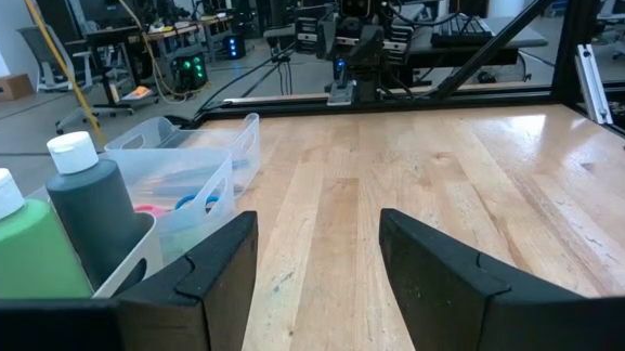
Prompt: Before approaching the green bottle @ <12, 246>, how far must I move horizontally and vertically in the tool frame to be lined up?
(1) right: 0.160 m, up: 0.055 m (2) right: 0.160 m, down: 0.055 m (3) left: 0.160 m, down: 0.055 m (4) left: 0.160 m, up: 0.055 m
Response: (3) left: 0.160 m, down: 0.055 m

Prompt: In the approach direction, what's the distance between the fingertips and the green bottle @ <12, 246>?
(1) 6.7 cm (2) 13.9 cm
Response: (1) 6.7 cm

